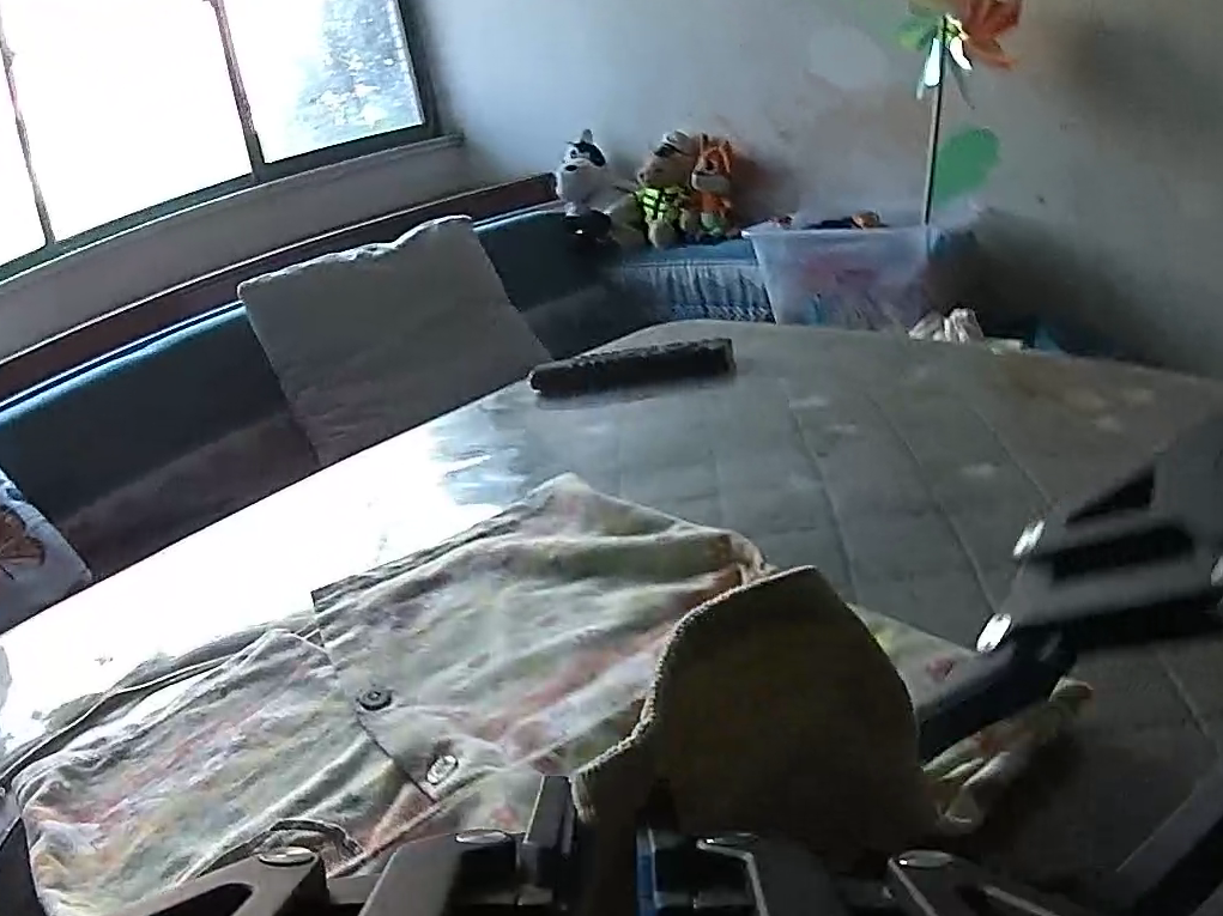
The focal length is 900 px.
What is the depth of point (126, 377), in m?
1.665
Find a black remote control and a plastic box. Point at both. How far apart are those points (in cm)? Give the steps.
Black remote control: pixel (680, 359), depth ≈ 69.0 cm
Plastic box: pixel (860, 279), depth ≈ 159.5 cm
Gap across the image ≈ 59.1 cm
Depth gap = 159.5 - 69.0 = 90.5 cm
Total distance = √(gap across the image² + depth gap²) = √(59.1² + 90.5²) = 108.1 cm
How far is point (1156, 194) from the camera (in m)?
1.279
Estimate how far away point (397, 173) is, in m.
2.676
